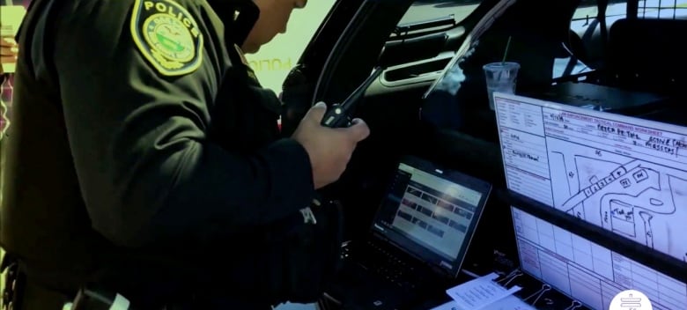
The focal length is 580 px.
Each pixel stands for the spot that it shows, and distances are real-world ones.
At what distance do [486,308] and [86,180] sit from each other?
62 cm

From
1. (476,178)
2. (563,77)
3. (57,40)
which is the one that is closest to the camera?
(57,40)

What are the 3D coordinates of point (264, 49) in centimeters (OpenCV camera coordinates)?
(-39, -52, 287)

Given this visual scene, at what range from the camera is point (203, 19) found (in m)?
0.73

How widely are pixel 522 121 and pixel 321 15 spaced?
136 centimetres

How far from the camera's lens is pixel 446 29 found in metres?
1.56

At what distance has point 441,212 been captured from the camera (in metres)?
1.11

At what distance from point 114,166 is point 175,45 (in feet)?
0.50

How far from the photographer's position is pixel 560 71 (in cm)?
156

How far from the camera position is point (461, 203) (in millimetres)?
1074

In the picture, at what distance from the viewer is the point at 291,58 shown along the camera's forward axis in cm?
276

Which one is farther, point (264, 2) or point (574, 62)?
point (574, 62)

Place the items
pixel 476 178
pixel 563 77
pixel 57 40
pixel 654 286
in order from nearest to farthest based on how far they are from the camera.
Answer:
1. pixel 57 40
2. pixel 654 286
3. pixel 476 178
4. pixel 563 77

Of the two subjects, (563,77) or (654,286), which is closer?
(654,286)

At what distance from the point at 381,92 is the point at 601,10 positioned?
758mm

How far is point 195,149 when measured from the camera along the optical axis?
645mm

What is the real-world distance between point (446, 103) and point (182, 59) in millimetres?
751

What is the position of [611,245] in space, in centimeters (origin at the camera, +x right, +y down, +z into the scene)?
(37, 12, 80)

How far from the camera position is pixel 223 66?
746 mm

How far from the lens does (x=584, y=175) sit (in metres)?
0.82

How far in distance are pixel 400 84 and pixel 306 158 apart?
2.08 ft

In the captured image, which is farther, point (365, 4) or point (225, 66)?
point (365, 4)

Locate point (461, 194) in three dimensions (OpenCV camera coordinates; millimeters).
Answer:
(219, 72, 1077)
